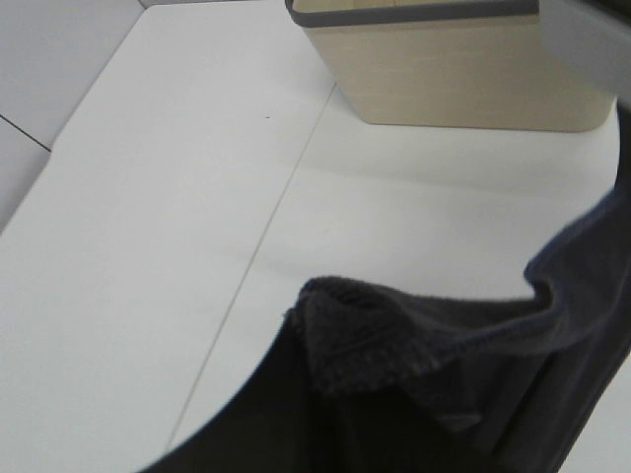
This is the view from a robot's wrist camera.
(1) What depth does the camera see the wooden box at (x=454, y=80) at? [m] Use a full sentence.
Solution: The camera is separated from the wooden box at (x=454, y=80) by 0.552 meters.
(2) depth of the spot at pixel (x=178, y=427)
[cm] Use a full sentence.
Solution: Along the camera's viewing axis, the spot at pixel (x=178, y=427) is 59.7 centimeters out.
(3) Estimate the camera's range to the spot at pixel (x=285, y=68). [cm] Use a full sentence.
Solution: In camera coordinates, the spot at pixel (x=285, y=68) has a depth of 84.2 centimeters.
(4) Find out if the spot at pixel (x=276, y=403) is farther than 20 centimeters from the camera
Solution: No.
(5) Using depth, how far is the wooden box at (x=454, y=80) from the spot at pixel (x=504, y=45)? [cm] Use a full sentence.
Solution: The estimated distance from the spot at pixel (x=504, y=45) to the wooden box at (x=454, y=80) is 7.8 centimeters.
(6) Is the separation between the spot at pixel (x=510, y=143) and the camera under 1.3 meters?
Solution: Yes.
